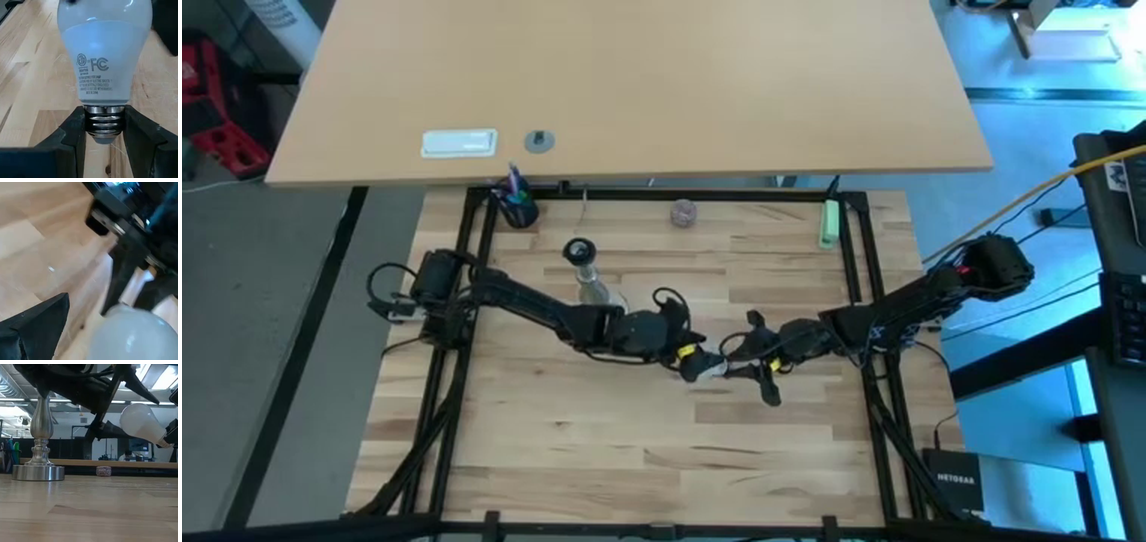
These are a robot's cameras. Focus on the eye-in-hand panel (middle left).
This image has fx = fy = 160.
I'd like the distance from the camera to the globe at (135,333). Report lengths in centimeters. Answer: roughly 8cm
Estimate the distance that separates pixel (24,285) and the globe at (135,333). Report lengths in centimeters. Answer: roughly 17cm
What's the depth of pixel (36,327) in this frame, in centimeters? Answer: roughly 7cm
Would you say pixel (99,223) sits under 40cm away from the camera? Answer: yes
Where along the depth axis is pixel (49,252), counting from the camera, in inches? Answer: roughly 10in
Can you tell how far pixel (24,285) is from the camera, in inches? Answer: roughly 8in
